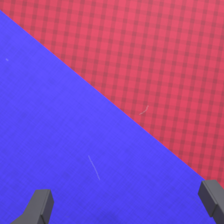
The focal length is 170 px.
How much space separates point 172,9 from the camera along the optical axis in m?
0.146

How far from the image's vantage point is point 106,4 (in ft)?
0.476

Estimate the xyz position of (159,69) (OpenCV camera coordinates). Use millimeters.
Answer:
(40, -36, 148)

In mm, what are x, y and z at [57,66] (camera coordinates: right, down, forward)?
(-46, -38, 145)

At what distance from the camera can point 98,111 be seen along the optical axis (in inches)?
5.78

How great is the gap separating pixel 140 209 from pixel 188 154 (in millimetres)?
63

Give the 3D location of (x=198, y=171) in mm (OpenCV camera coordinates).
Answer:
(76, 52, 151)

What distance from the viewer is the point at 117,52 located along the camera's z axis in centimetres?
14.7

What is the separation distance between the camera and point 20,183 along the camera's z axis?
148 millimetres

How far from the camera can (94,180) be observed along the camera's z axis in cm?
14.9

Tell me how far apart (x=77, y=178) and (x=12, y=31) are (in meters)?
0.133

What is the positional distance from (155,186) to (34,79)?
0.137 metres

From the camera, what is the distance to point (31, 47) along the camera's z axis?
0.144 meters

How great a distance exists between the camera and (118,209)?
15.0 cm

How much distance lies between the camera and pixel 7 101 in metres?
0.145
